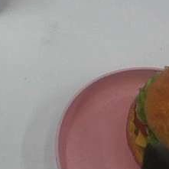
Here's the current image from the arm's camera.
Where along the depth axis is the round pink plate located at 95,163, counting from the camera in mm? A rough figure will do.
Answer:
397 mm
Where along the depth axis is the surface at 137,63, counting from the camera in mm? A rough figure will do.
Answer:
493 mm
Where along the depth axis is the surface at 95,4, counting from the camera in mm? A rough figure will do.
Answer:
559 mm
